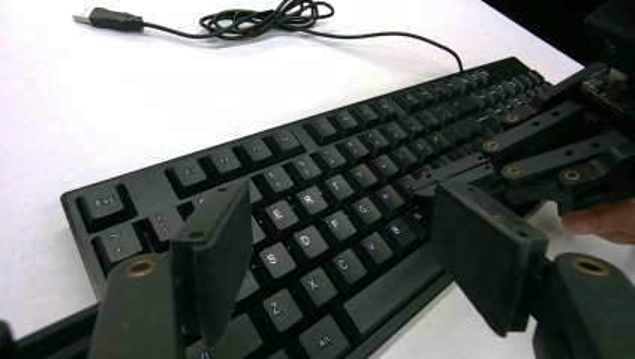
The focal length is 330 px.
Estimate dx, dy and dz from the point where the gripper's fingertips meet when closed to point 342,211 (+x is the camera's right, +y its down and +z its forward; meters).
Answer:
(0.003, 0.010, 0.057)

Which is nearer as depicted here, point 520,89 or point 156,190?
point 156,190

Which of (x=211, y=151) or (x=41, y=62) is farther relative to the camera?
(x=41, y=62)

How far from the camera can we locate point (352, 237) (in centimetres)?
16.5

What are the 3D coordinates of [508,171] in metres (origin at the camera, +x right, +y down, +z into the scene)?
(0.099, -0.004, 0.166)

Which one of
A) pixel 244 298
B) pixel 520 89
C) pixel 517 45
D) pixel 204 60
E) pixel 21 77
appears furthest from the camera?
pixel 517 45

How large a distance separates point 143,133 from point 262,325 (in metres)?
0.134

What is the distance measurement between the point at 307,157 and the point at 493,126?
0.168m

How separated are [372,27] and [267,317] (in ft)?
1.103

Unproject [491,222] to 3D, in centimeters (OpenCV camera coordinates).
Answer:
(4.1, 1.0, 7.4)

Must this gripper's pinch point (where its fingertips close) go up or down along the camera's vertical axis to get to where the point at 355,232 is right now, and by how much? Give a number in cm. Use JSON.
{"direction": "down", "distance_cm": 2.1}

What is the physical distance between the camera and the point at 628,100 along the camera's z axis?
0.498 ft

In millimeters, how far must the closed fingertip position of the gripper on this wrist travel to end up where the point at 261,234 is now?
56

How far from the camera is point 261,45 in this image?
0.283 metres

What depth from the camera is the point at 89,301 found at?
0.440 feet

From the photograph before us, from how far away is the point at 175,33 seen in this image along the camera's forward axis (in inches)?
9.94

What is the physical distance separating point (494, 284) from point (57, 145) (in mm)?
211

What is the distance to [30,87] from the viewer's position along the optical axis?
0.192m

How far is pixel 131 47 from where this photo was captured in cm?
23.8

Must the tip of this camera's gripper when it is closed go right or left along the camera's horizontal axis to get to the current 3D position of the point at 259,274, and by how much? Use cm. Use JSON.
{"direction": "left", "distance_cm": 3.5}

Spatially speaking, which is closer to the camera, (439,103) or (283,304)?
(283,304)

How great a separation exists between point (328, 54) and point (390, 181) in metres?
0.162

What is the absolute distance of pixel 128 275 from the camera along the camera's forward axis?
62mm

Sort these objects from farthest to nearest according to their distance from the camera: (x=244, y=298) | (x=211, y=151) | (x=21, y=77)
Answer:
(x=21, y=77)
(x=211, y=151)
(x=244, y=298)

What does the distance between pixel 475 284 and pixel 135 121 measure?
0.200 m

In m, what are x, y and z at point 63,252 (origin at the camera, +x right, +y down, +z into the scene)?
(-0.112, 0.033, 0.143)

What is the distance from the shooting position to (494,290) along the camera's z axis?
0.074 meters
